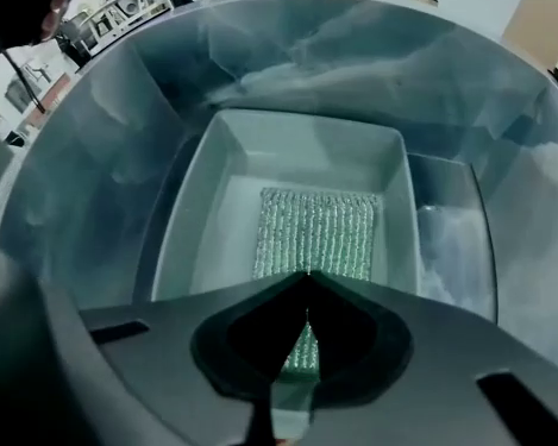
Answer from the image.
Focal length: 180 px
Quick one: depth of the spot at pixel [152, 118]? 0.132 m
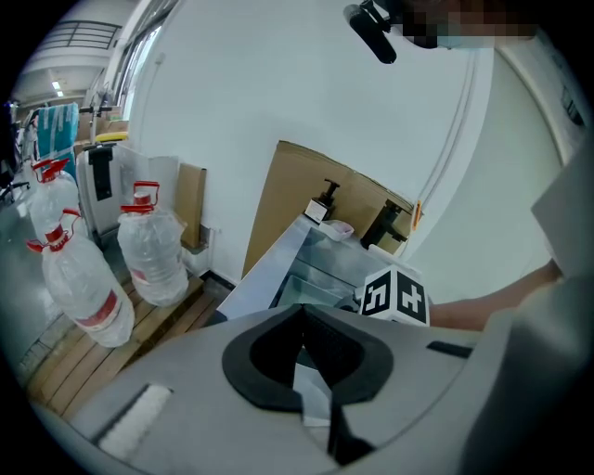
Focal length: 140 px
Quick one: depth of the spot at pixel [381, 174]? 0.438 m
